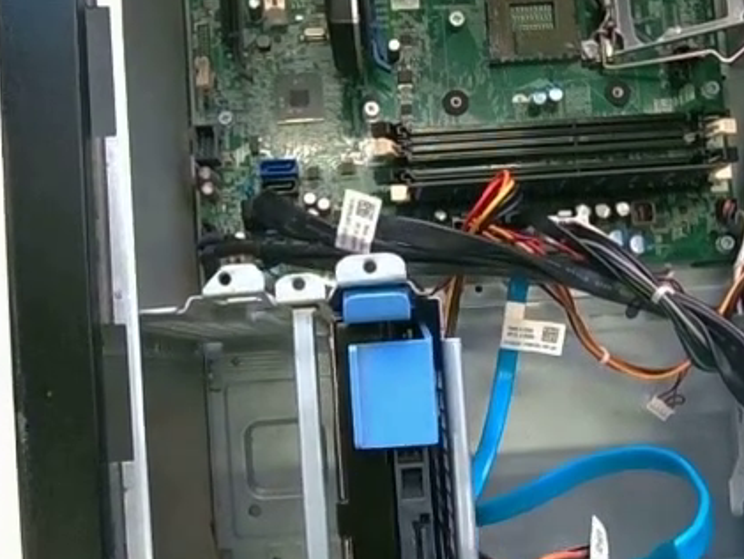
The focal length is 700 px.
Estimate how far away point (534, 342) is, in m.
0.277
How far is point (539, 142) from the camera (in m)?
0.310
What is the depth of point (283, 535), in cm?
32.4
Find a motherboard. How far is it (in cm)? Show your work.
Position in the image: (394, 52)
Opposite edges: (189, 83), (721, 83)
Span in the image = 721 - 189 = 532 px
Actual span ≈ 24.3 cm
Distance = focal length * actual span / span in the image = 700 * 24.3 / 532 = 32.0 cm
